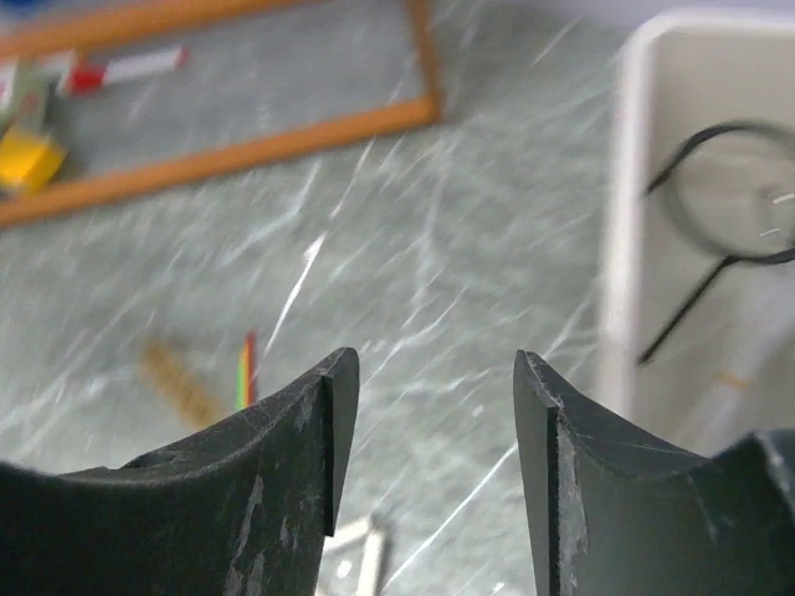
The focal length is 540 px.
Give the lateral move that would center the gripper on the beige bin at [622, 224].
3.2 in right.
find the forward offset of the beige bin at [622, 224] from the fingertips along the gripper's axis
4.0 in.
